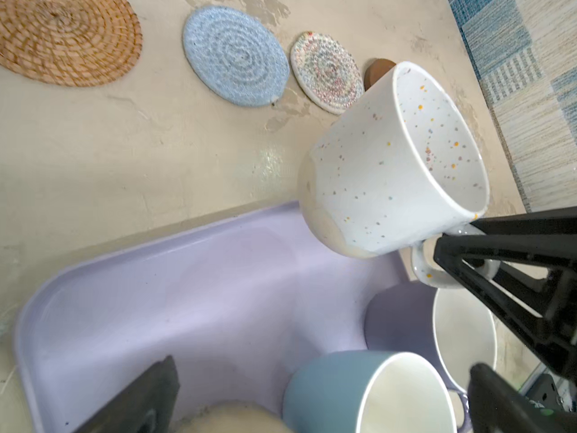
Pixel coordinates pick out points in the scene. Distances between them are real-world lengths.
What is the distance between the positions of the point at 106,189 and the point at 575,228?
11.30 inches

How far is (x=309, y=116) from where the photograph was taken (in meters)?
0.34

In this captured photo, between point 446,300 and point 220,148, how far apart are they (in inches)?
9.62

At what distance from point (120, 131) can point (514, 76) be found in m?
0.73

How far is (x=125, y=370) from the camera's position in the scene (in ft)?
0.67

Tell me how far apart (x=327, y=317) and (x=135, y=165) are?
0.651 feet

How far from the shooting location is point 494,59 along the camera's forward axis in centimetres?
61.8

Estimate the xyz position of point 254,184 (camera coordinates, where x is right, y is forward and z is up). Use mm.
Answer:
(-30, 283, 28)

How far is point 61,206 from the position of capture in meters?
0.21

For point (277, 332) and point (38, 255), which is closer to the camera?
point (38, 255)

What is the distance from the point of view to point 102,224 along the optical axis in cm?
22.2

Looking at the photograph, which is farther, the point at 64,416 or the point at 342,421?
the point at 64,416

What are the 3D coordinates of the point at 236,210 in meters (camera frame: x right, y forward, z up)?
(-0.044, 0.269, 0.005)

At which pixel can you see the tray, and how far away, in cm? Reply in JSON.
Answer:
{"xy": [186, 283], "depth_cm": 23.3}

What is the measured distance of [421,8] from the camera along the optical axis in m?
0.55

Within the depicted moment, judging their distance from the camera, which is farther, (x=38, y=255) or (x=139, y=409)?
(x=38, y=255)

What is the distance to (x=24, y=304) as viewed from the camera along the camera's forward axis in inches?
7.63

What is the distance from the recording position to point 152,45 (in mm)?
272
